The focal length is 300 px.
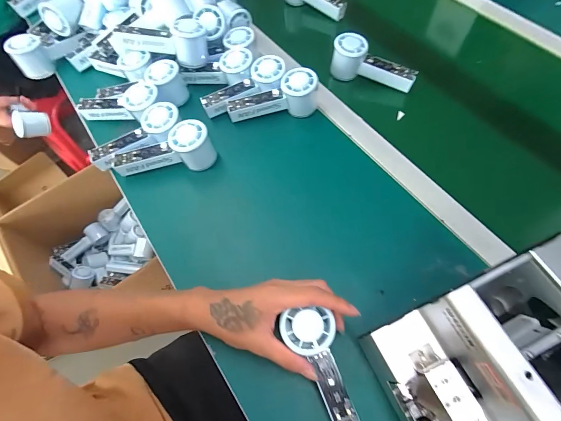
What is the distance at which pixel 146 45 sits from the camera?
1.680 feet

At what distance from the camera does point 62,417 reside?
27.9 cm

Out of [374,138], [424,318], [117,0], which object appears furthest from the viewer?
[117,0]

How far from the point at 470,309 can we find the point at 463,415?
0.09 metres

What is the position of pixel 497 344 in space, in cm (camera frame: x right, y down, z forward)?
(16.0, 9.9, 22.5)

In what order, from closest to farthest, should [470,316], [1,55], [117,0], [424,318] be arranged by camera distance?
[470,316] → [424,318] → [117,0] → [1,55]

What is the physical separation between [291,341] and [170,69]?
456 mm

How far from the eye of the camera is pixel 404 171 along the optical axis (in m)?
0.47

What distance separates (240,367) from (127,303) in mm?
152

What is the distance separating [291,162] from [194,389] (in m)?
0.40

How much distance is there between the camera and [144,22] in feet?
1.79

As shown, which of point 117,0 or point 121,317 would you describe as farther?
point 117,0

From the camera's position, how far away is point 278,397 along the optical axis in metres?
0.34

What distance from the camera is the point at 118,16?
0.59 m

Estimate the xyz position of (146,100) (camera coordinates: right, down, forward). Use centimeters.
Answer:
(-21.1, -17.3, 47.9)

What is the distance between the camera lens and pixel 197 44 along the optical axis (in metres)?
0.50

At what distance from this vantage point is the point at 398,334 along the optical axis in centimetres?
29.2

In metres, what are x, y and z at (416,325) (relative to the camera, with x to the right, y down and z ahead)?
(0.131, 0.111, 0.293)

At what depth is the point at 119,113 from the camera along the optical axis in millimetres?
510

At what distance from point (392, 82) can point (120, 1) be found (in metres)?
0.53

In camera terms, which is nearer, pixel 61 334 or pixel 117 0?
pixel 61 334

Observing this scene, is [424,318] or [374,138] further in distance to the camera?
[374,138]

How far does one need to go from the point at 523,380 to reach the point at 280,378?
233 millimetres
